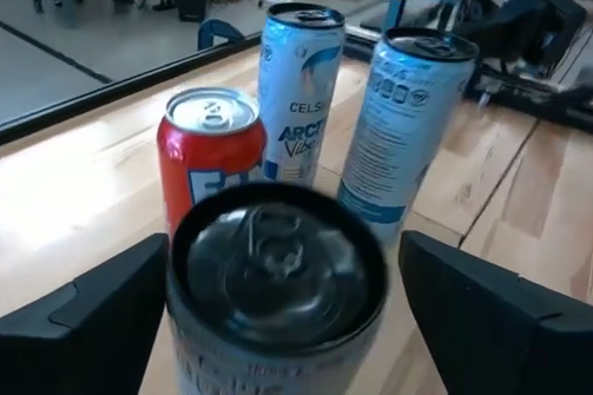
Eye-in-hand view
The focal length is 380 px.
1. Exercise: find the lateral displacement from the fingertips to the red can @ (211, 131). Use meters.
0.031 m to the left to line up with the red can @ (211, 131).
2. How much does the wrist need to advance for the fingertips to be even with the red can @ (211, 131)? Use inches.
The red can @ (211, 131) is 4.2 in ahead.
